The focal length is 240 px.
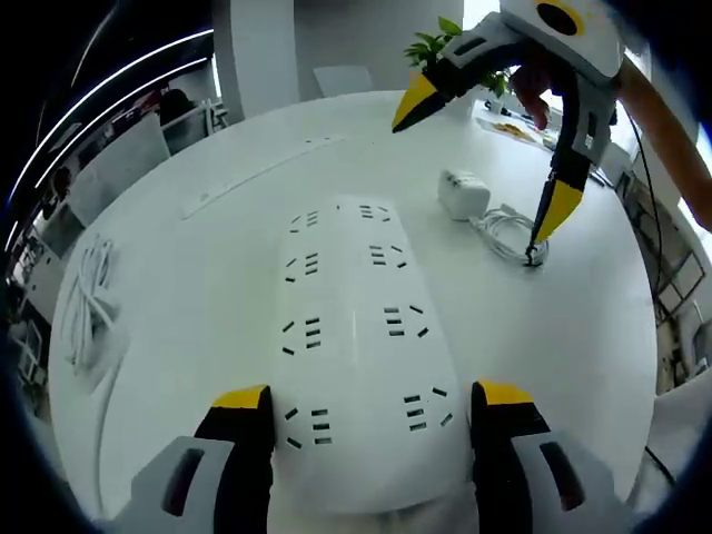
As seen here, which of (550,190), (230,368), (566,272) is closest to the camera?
(550,190)

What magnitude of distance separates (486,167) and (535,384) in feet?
1.027

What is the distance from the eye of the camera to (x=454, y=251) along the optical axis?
18.4cm

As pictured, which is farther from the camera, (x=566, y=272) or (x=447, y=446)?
(x=566, y=272)

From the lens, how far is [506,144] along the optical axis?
1.353 feet

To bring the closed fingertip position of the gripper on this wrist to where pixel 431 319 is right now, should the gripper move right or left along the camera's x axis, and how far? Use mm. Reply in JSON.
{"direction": "right", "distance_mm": 35}

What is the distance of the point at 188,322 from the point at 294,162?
0.854 feet

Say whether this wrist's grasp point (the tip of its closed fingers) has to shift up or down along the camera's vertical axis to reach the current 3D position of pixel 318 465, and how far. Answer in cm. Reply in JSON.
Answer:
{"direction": "down", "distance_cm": 2.4}

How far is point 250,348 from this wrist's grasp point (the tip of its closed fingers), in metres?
0.073

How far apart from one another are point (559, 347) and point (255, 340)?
0.215m

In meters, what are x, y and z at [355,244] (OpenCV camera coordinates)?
(-0.007, -0.021, 0.142)

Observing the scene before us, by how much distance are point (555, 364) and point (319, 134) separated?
0.498 meters

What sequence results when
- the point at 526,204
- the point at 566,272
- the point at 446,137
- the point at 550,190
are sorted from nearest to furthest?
the point at 550,190 → the point at 566,272 → the point at 526,204 → the point at 446,137

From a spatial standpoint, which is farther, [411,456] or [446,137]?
[446,137]

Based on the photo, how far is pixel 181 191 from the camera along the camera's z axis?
0.957 feet

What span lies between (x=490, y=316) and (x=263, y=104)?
273.7cm

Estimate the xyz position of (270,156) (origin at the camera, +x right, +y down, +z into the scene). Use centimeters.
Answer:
(-16.0, -20.5, 33.3)

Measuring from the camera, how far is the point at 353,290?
0.119 metres

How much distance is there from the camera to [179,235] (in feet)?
0.699

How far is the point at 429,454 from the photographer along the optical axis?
0.075 meters

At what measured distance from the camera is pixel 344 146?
1.107 ft

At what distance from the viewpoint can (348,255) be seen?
13.6cm

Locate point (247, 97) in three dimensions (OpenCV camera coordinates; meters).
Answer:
(-1.203, -1.829, 1.618)

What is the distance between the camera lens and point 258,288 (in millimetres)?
164

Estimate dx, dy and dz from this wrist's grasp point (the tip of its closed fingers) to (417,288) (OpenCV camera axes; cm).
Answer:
(3.1, -4.5, 0.3)

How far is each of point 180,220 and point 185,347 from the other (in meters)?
0.198
